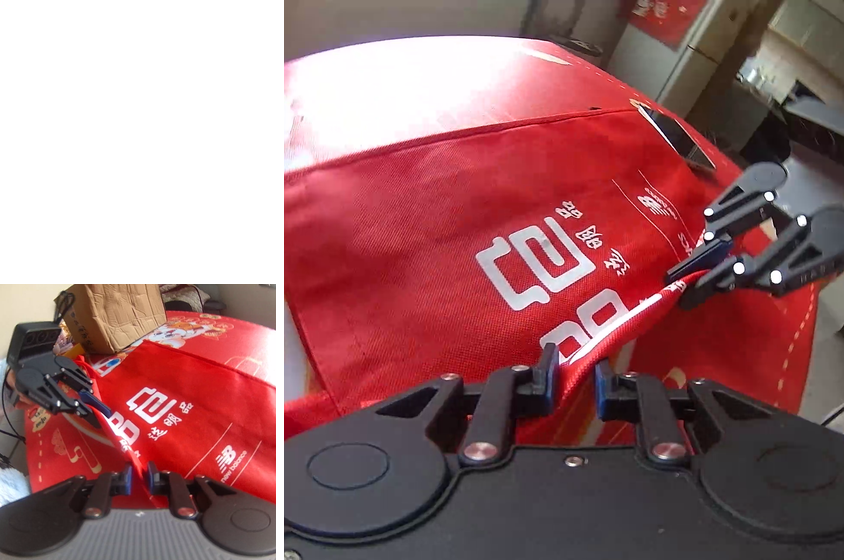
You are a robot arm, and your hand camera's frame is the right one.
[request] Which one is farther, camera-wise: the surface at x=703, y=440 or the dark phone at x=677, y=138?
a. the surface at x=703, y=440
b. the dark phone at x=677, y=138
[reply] b
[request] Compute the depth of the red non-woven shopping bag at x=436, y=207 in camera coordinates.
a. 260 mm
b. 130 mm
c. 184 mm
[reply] c
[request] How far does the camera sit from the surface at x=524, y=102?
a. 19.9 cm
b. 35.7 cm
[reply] b
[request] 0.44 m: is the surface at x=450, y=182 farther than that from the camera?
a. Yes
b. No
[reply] b
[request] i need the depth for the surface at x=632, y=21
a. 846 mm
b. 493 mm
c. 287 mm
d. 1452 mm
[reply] d
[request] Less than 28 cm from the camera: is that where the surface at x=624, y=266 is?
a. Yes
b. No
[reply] a
